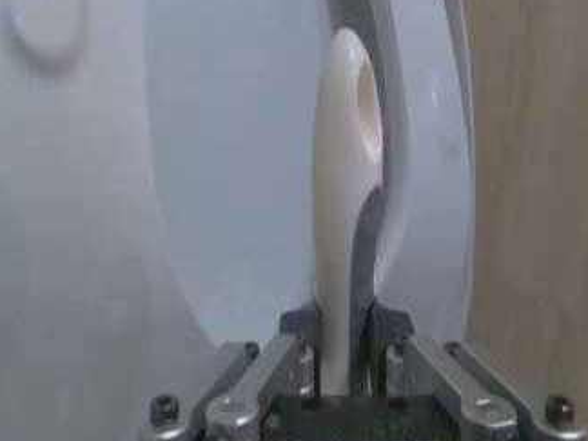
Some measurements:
(1) For this image, determine the depth of the lid at (235, 29).
Solution: 408 mm.
(2) From where the camera stands, is the point at (452, 187) or the point at (570, 358) closer?
Solution: The point at (452, 187).
(3) How far away does the point at (521, 343) sit from the point where this was shot?
Solution: 763 mm.
(4) Please tell me the depth of the point at (280, 17) as seen from the camera.
Solution: 432 mm.
(5) camera distance: the point at (445, 227) less than the point at (66, 169)?
Solution: No.
